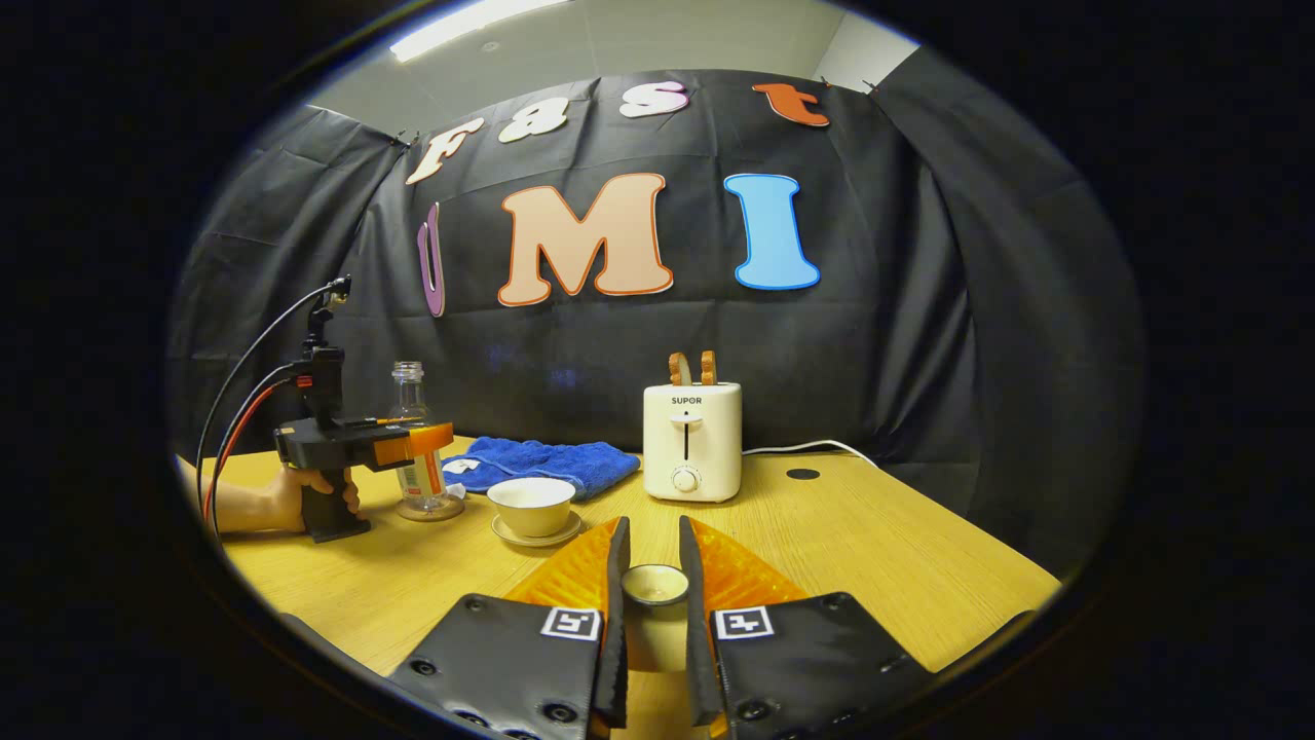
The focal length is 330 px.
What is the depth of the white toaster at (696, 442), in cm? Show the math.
Actual size ≈ 12.9 cm
Opposite edges: (643, 442), (741, 442)
Size in the image = 741 − 643 = 98 px
Depth = focal length × actual size ÷ size in the image = 330 × 12.9 ÷ 98 = 43.4 cm
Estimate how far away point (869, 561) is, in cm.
20.7
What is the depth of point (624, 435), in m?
0.686
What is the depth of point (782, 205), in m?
0.557
